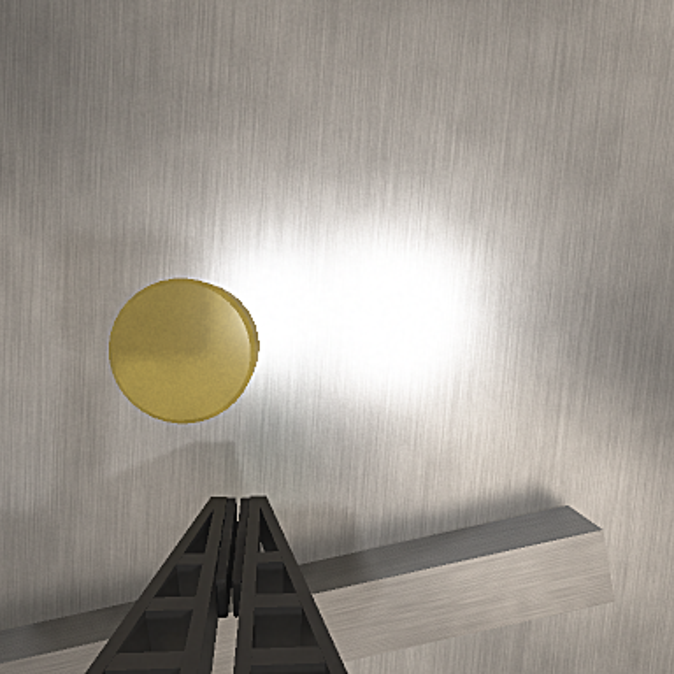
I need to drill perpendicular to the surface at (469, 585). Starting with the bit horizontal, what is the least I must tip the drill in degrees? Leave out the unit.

90

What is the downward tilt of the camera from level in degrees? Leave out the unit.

82

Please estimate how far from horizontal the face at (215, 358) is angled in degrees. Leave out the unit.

0

